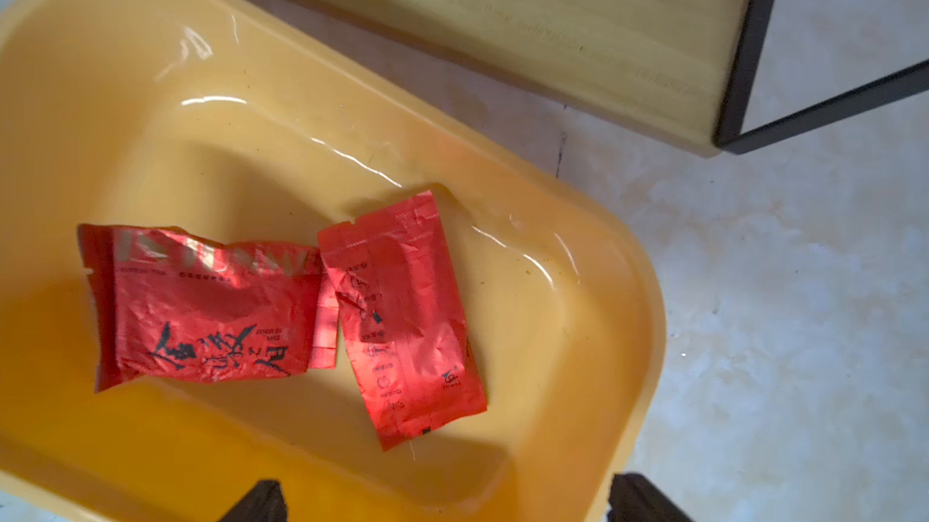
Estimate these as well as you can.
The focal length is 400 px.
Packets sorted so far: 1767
left shift needed to align gripper with the crinkled red sachet @ (x=210, y=307)? Return a boolean.
true
Figure out the three-component gripper-frame offset to the shallow yellow plastic storage box @ (x=55, y=115). In cm, please.
left 14.8 cm / up 7.3 cm / forward 9.7 cm
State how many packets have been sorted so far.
1767 packets
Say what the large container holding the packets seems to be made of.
It seems to be made of smooth, shiny plastic.
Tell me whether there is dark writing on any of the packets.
Yes, there is dark writing on the packets.
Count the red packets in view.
Two red packets.
